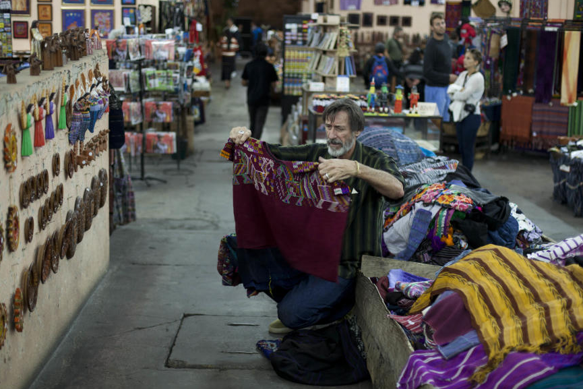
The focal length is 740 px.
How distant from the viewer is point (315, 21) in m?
12.0

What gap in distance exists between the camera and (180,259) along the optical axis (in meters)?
6.50

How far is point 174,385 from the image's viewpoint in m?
4.18

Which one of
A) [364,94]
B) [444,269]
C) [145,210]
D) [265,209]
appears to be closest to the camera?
[444,269]

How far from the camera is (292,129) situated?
10753 millimetres

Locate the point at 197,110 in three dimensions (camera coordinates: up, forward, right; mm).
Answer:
(1337, 11878, -1509)

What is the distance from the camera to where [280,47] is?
17327mm

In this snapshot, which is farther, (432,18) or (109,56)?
(432,18)

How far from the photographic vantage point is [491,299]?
3.34m

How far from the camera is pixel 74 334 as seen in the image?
190 inches

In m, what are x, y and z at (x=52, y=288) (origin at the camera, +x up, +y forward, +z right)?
(-0.57, 4.46, -1.43)

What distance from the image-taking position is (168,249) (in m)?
6.80

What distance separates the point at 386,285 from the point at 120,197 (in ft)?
12.3

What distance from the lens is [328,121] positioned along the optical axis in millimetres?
4330

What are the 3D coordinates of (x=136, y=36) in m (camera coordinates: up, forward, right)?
(1.96, 9.18, -1.92)

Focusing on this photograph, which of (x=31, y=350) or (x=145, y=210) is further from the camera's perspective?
(x=145, y=210)

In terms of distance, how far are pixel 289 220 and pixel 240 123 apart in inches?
392

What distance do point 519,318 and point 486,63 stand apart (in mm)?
8646

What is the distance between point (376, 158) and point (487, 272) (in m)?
1.09

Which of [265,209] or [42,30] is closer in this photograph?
[265,209]

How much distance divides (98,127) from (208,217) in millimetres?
2522

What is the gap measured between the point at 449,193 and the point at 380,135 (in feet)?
5.50

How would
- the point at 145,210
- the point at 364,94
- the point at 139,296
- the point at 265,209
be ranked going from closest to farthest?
the point at 265,209 → the point at 139,296 → the point at 145,210 → the point at 364,94
